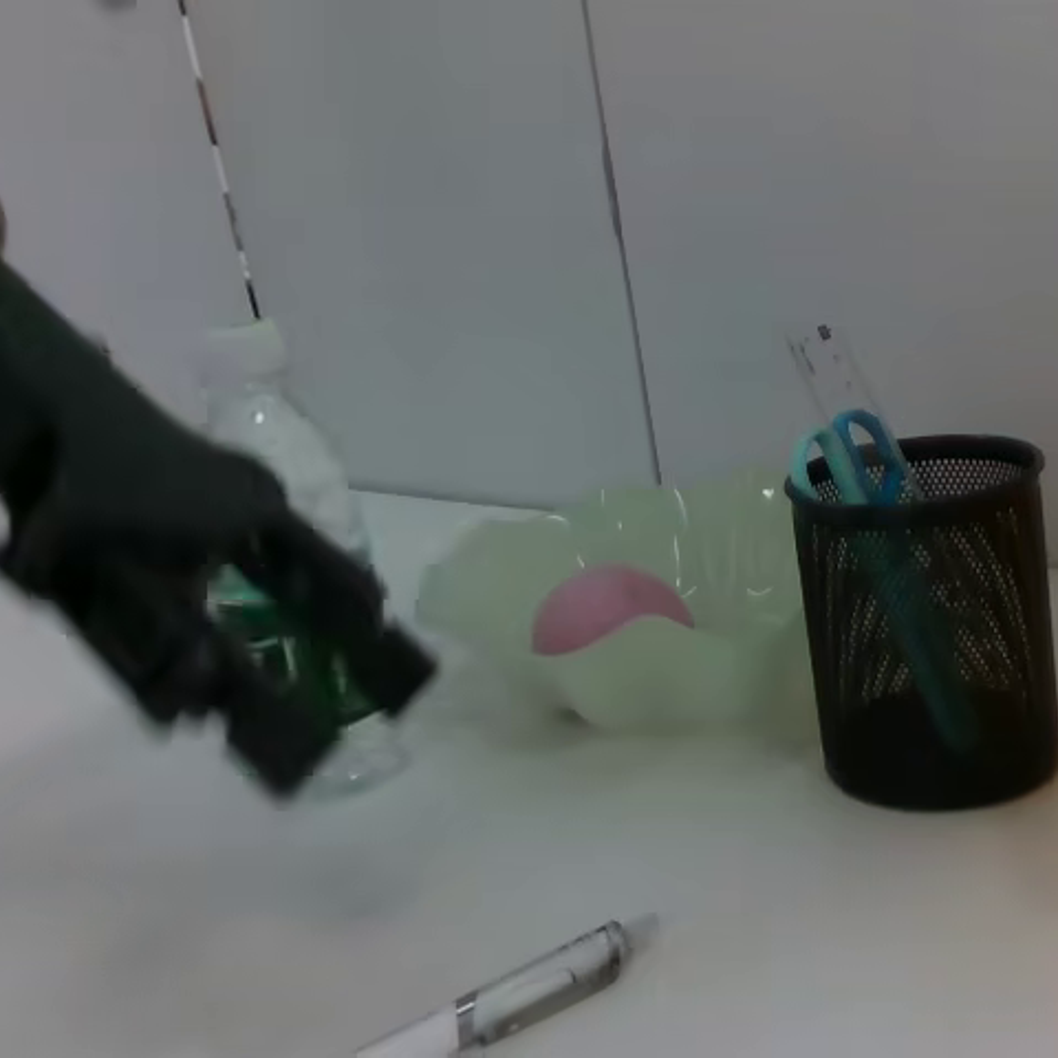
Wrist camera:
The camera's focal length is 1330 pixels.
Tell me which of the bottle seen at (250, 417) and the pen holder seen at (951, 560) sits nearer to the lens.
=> The pen holder
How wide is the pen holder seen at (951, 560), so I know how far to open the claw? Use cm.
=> 7.8 cm
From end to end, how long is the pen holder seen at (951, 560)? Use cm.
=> 13.1 cm
